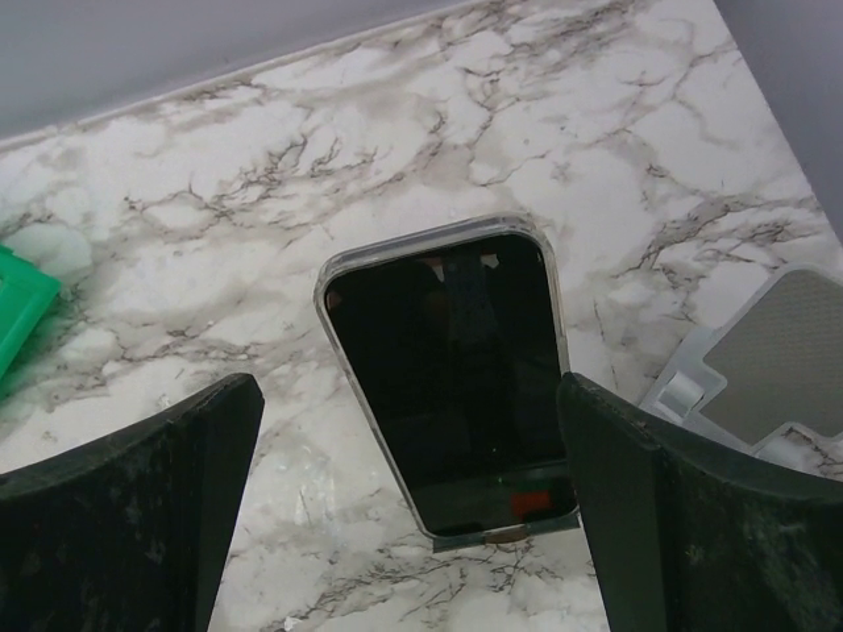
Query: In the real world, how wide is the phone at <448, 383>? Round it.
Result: 7 cm
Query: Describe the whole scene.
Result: Two dark gripper fingers reach in from the bottom corners over a white surface with grey, marble-like veins. Between them is a phone-like object with a glossy black face and a clear edge. A grey object sits at the right, part of something green shows at the left edge, and plain grey surfaces border the top and the upper right.
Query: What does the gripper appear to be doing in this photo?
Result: Reaching for or releasing a phone-like object
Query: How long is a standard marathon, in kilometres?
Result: About 42.2 kilometres
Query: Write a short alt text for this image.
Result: A gripper's dark fingers on either side of a black-faced, phone-like object on a marble-patterned surface.
